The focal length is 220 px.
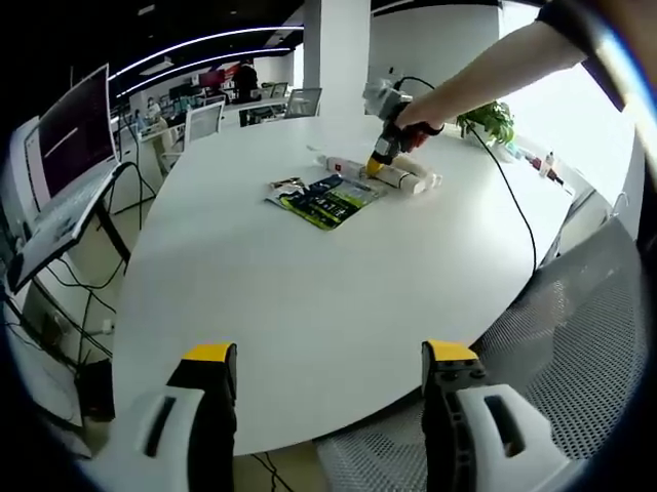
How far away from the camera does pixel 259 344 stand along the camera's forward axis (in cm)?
18.2

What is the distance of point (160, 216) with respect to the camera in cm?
34.0

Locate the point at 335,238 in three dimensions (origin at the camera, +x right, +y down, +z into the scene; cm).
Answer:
(0.4, -1.0, 29.4)

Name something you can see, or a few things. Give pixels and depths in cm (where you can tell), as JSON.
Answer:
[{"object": "monitor", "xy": [72, 128]}, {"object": "cable", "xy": [524, 218]}, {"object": "white round table", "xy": [308, 297], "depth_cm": 22.4}, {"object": "mesh chair", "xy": [580, 338]}]

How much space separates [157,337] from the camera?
16.9cm

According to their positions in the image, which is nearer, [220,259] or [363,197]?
[220,259]

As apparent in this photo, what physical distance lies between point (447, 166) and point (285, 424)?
2.184 feet

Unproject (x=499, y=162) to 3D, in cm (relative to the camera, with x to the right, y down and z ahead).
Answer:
(73.9, -37.0, 69.4)

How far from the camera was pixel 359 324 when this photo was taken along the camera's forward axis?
20.2 centimetres

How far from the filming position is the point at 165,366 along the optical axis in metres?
0.15

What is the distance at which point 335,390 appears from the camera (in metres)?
0.15

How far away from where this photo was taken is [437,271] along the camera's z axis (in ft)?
0.83

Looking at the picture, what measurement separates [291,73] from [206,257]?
570.7 centimetres

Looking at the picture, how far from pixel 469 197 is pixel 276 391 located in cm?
49.5

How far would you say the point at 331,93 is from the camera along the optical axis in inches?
94.61

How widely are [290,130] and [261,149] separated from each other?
248mm

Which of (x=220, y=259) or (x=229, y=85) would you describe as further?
(x=229, y=85)

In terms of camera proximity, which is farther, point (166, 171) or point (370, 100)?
point (166, 171)
